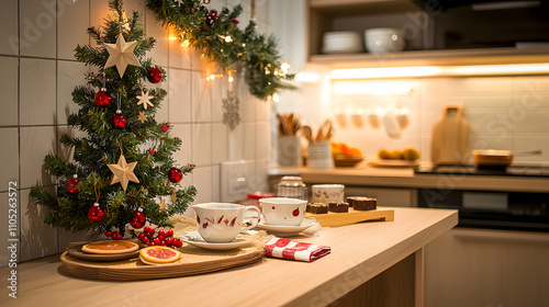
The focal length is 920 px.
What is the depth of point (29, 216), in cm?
190.6
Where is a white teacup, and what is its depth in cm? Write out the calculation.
Location: (223, 220)
Opposite edges: (197, 223), (259, 216)
Apparent size = √((259 - 197)² + (223 - 216)²) = 62 px
True size ≈ 12.9 cm
Depth = focal length · true size / apparent size = 920 · 12.9 / 62 = 191.4 cm
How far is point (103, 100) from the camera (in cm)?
190.4
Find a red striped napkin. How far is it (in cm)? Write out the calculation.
Location: (294, 250)
Opposite edges: (264, 247), (328, 252)
Apparent size = √((328 - 264)² + (252 - 247)²) = 64 px
True size ≈ 13.4 cm
Depth = focal length · true size / apparent size = 920 · 13.4 / 64 = 192.6 cm
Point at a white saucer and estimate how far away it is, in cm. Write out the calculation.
Location: (210, 246)
Opposite edges: (180, 238), (250, 241)
Apparent size = √((250 - 180)² + (241 - 238)²) = 70 px
True size ≈ 14.9 cm
Depth = focal length · true size / apparent size = 920 · 14.9 / 70 = 195.8 cm
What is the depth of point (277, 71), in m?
2.76
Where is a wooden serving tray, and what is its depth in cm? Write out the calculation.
Location: (168, 270)
Opposite edges: (67, 272), (260, 257)
Apparent size = √((260 - 67)² + (272 - 257)²) = 194 px
True size ≈ 36.9 cm
Depth = focal length · true size / apparent size = 920 · 36.9 / 194 = 175.0 cm
